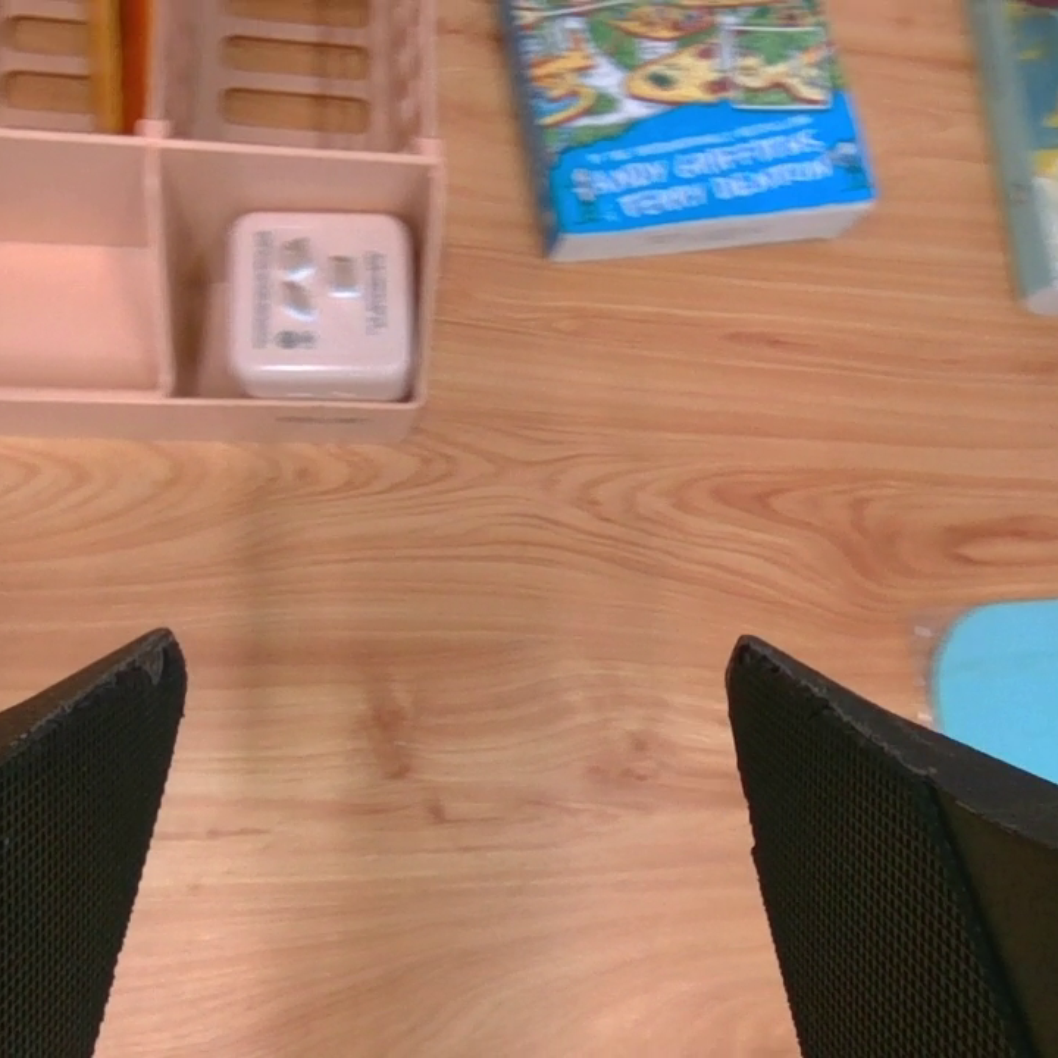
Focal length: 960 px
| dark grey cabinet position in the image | dark grey cabinet not found |
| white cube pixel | (322, 304) |
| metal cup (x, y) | not visible |
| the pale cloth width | no pale cloth in view |
